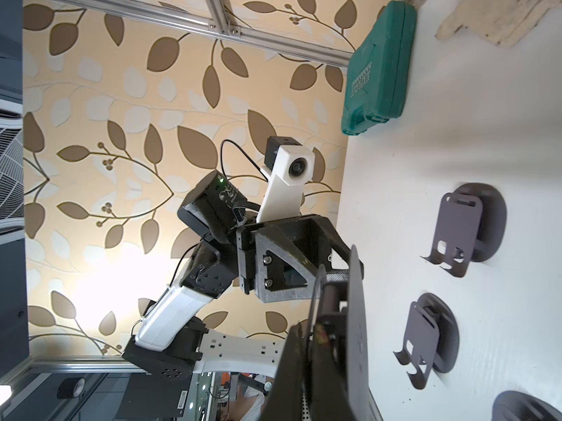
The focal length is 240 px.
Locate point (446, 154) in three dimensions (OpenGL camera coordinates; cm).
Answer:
(22.2, 7.0, -29.1)

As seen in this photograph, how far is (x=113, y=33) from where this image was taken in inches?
29.18

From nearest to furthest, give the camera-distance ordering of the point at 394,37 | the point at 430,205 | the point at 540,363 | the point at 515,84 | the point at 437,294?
the point at 540,363 < the point at 515,84 < the point at 437,294 < the point at 430,205 < the point at 394,37

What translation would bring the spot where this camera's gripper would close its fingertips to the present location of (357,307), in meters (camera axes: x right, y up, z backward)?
(0.022, 0.009, -0.007)

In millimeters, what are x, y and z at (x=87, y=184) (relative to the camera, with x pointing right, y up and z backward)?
(-594, 78, -812)

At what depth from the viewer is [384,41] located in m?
0.411

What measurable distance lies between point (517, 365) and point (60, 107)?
1.112 m

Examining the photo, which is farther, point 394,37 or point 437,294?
point 394,37

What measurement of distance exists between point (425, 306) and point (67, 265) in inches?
41.00

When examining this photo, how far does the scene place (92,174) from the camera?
0.807 m

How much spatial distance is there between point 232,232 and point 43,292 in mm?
908

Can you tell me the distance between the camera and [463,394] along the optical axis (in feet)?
0.786

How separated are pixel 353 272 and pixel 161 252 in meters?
0.869

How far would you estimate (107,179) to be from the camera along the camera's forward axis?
0.811m

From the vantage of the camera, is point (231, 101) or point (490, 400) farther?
point (231, 101)

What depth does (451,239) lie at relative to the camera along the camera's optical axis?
0.832ft

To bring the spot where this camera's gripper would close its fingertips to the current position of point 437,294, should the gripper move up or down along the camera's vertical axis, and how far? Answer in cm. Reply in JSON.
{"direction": "down", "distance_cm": 5.4}

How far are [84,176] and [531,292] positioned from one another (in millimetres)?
1044

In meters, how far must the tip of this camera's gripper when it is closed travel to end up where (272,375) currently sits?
0.529

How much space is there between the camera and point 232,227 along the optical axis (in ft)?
1.106

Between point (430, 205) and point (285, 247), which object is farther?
point (430, 205)

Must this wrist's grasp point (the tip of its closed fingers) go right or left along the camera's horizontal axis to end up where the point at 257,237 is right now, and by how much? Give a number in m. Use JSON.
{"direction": "left", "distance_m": 0.034}

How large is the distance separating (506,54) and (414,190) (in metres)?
0.189

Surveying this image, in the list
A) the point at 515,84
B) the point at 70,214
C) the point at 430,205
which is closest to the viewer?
the point at 515,84

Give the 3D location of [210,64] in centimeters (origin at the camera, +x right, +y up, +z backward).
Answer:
(-21.4, 42.5, -75.7)

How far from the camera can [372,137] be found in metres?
0.549

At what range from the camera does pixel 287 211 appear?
28.1 centimetres
